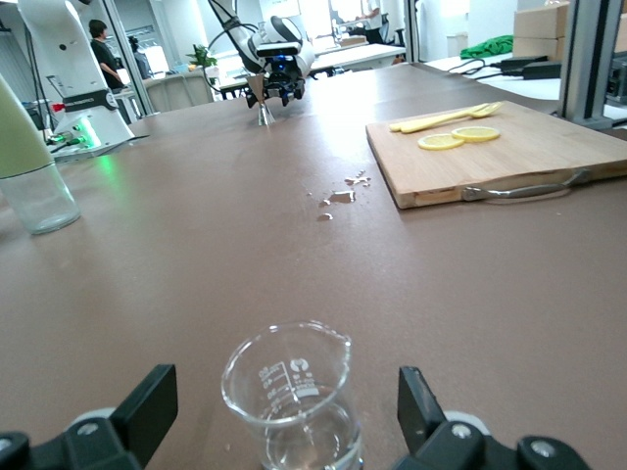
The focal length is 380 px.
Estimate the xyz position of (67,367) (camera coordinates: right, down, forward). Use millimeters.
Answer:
(-170, 90, 257)

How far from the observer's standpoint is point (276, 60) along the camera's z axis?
37.68 inches

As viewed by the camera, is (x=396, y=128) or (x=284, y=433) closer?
(x=284, y=433)

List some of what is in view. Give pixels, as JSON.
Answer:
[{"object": "beaker", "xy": [291, 393]}]

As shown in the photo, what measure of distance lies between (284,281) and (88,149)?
0.946m

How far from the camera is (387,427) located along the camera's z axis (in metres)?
0.177

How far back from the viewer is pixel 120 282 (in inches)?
13.89

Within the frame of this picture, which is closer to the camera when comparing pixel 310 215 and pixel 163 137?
pixel 310 215

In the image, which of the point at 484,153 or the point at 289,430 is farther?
the point at 484,153

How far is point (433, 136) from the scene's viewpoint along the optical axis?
0.509 meters

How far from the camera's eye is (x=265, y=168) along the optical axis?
0.598 meters

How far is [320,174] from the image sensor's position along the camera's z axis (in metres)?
0.522

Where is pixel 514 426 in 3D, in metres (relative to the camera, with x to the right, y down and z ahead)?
(0.088, 0.084, 0.166)

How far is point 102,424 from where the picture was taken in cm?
10.9

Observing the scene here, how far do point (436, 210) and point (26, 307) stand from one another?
0.390 m

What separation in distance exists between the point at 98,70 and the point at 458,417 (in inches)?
45.59

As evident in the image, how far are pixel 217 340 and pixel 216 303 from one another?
45 millimetres

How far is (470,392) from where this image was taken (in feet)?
0.607
